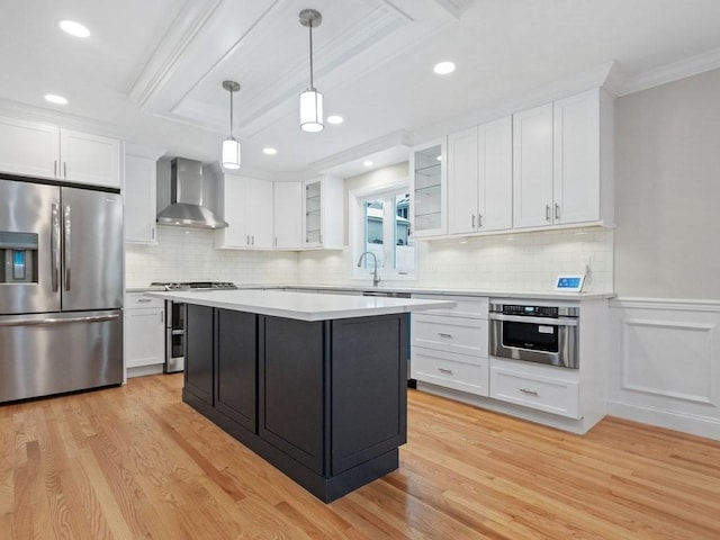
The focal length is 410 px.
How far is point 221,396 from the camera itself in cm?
286

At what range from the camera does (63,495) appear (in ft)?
6.55

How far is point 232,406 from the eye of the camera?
2711mm

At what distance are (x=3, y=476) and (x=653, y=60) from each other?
4677 millimetres

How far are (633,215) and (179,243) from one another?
4864 millimetres

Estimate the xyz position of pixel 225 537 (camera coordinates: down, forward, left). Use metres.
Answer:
(1.09, 1.68, 0.55)

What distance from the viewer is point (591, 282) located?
327 centimetres

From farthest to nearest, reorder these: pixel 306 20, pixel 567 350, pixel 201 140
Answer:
pixel 201 140
pixel 567 350
pixel 306 20

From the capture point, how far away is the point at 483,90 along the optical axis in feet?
10.5

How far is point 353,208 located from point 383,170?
68 cm

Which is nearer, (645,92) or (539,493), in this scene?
(539,493)

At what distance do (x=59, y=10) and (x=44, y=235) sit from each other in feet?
6.75

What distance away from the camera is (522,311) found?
3035mm

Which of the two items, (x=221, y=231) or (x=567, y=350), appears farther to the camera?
(x=221, y=231)

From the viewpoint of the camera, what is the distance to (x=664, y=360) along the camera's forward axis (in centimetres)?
292

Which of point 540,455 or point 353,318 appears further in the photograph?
point 540,455

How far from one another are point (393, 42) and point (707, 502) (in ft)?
9.59

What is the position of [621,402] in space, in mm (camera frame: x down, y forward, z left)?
(998, 3094, -1974)

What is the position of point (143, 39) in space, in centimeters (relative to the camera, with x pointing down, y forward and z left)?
(-143, 256, 135)

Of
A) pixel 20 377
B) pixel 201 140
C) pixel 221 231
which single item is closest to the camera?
pixel 20 377

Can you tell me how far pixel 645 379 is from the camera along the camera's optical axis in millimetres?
2992

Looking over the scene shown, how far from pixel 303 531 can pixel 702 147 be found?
11.1 feet

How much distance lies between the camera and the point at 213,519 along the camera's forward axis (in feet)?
5.91
